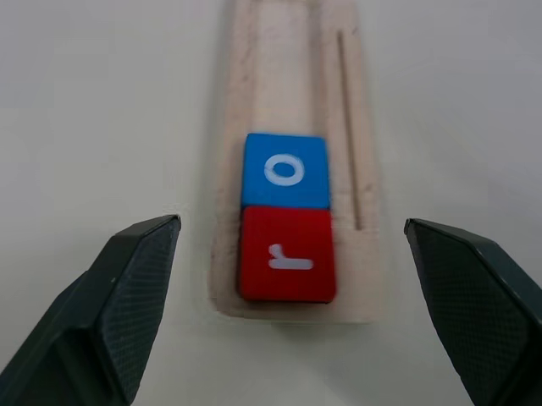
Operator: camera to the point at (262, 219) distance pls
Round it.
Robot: 12 cm
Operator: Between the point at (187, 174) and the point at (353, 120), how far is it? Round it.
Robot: 8 cm
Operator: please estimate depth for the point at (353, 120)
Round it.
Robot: 16 cm
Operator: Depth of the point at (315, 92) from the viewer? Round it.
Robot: 16 cm
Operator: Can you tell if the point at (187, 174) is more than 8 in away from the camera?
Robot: No
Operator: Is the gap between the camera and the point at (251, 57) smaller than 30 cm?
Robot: Yes
